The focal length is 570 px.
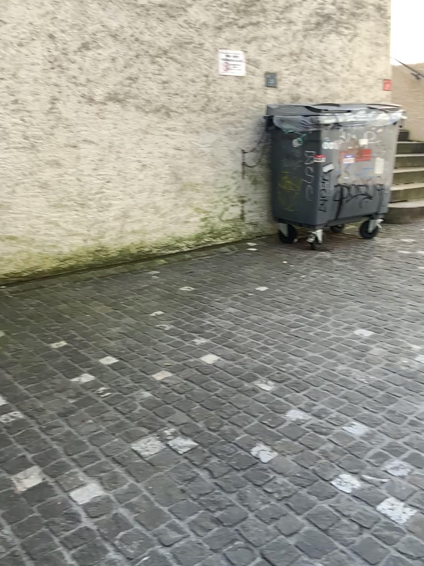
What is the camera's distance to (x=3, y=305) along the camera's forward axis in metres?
4.01

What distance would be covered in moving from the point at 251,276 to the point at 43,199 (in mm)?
1753

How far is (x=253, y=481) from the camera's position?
209 cm

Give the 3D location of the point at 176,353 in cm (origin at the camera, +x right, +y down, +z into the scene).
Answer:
(-20, 40, 318)

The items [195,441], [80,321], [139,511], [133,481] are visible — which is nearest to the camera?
[139,511]

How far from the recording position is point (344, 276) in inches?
182

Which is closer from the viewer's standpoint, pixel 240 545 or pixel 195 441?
pixel 240 545

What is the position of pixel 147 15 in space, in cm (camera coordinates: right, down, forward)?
(-54, -221, 474)

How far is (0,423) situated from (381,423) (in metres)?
1.67

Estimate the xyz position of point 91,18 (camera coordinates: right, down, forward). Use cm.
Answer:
(-94, -205, 445)

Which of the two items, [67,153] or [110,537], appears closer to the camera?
[110,537]

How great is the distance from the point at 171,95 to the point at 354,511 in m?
3.99

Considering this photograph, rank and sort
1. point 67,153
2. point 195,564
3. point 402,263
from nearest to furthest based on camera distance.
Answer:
point 195,564, point 67,153, point 402,263

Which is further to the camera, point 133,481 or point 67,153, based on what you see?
point 67,153

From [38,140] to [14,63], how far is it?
557mm

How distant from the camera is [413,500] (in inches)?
78.1

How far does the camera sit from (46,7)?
13.9ft

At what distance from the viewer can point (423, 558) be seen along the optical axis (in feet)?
5.69

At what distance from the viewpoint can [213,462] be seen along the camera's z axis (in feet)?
7.23

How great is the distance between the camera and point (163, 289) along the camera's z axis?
431cm

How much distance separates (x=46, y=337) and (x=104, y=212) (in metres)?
1.65

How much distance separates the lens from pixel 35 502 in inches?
78.4

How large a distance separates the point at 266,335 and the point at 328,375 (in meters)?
0.61
